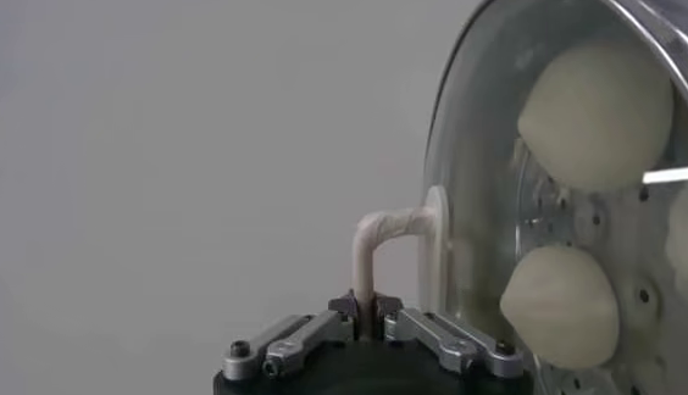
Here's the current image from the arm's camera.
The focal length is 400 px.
<question>How far back from the lens is the point at (247, 291)?</question>
<answer>526 millimeters</answer>
<question>Please report the distance between the lens and the point at (323, 142).</question>
<answer>574 millimeters</answer>
<question>200 millimeters — is the point at (226, 279) closer than that to the camera?</question>
<answer>No</answer>
<question>Between the point at (247, 291) and the point at (231, 134), how far is it?</question>
<answer>218 millimeters</answer>
<question>How much distance lies between the point at (153, 296) and the point at (323, 142), point to point?</question>
<answer>307 millimeters</answer>
<question>In this picture, how far from the camera is the point at (153, 296)?</question>
<answer>510 millimeters</answer>
<question>The point at (303, 210) from the point at (226, 279), distance?</question>
<answer>138 millimeters</answer>
